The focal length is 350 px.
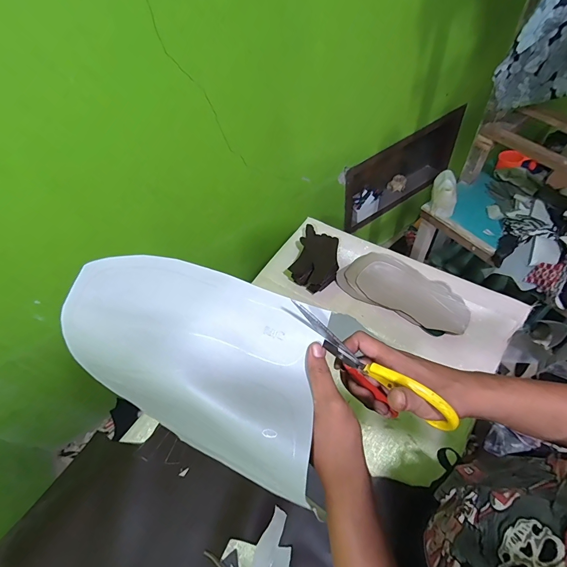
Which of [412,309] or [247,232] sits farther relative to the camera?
[247,232]

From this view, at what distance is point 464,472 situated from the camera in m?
0.402

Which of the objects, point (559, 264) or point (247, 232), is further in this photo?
point (247, 232)

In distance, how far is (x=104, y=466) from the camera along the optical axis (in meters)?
0.719

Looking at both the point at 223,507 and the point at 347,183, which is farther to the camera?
the point at 347,183

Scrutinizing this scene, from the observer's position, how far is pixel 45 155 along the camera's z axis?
802mm

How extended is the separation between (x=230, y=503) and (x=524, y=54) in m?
1.149

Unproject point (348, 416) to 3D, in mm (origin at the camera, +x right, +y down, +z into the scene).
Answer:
(62, 127, 332)

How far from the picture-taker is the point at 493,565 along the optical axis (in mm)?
274

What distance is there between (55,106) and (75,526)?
2.830 ft

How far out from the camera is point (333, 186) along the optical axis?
1.331m

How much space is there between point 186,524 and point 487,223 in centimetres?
111.8

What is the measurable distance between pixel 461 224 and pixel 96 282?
1.053 m

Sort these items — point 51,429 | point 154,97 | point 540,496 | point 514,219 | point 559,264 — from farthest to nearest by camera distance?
point 51,429 > point 514,219 > point 559,264 > point 154,97 > point 540,496

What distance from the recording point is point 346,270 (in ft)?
2.966

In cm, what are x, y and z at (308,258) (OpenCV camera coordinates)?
(6.4, -6.4, 90.2)

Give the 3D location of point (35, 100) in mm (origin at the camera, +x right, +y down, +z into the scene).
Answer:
(-522, -386, 732)

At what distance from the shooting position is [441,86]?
4.198 feet

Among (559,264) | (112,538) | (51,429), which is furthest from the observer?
(51,429)

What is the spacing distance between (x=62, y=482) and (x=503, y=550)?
79.5 cm

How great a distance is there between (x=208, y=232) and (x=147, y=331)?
800 millimetres

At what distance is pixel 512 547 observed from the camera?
0.924 ft

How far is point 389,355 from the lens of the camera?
1.254 feet
